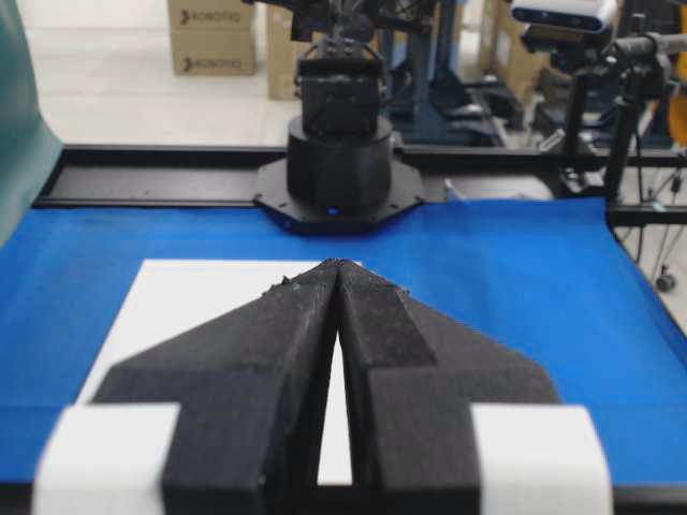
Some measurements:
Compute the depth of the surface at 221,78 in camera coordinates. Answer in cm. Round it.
386 centimetres

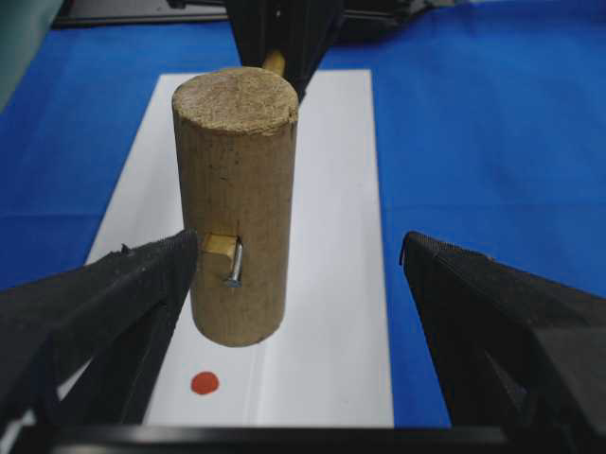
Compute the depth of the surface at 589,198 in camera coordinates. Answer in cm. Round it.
48 centimetres

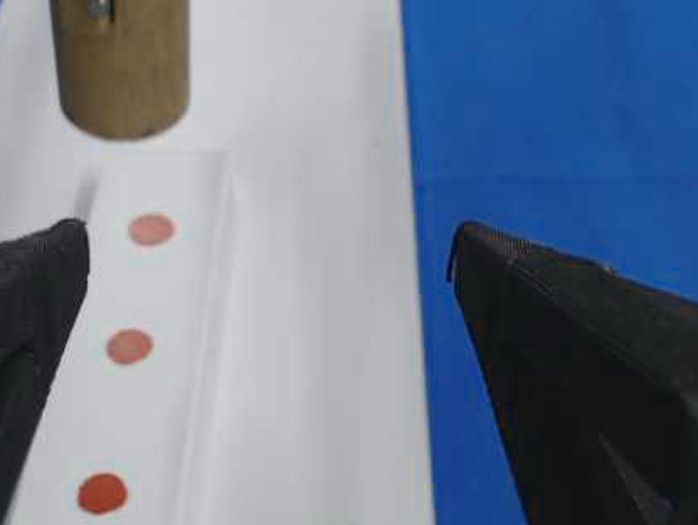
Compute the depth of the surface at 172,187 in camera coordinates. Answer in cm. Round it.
45 centimetres

